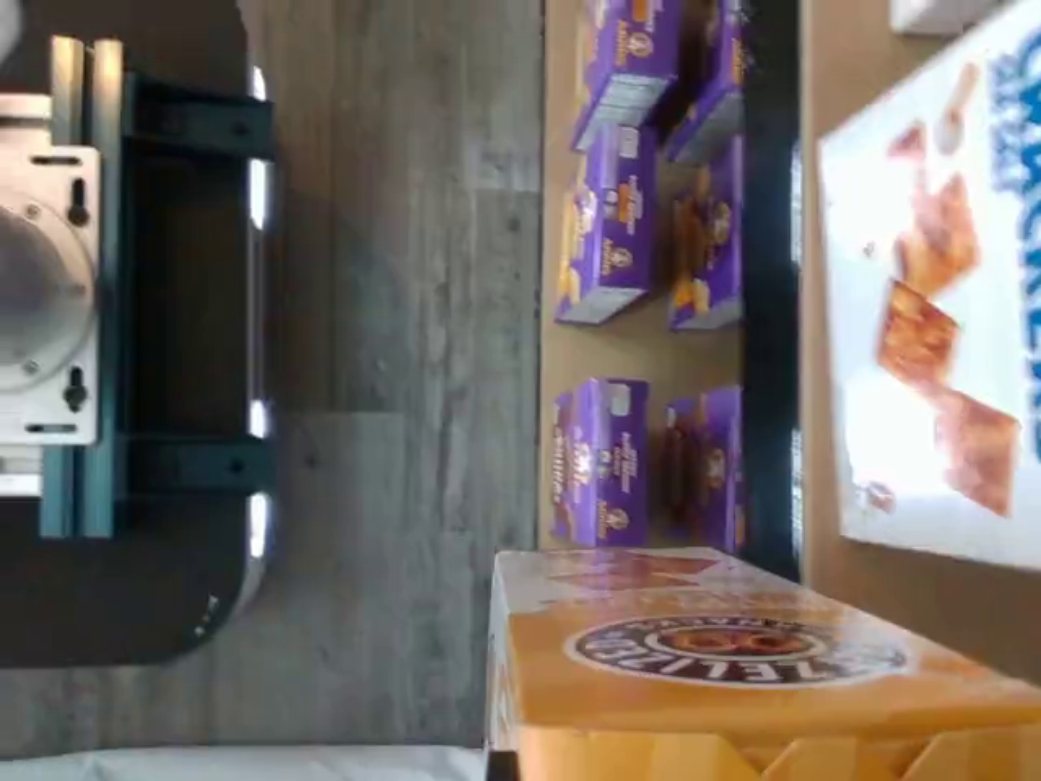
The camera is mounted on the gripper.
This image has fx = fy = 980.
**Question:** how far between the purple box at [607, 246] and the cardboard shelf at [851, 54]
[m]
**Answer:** Straight line: 0.453 m.

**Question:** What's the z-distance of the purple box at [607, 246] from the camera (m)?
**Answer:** Around 0.814 m.

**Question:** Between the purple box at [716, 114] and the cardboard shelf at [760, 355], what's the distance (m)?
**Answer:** Close to 0.559 m.

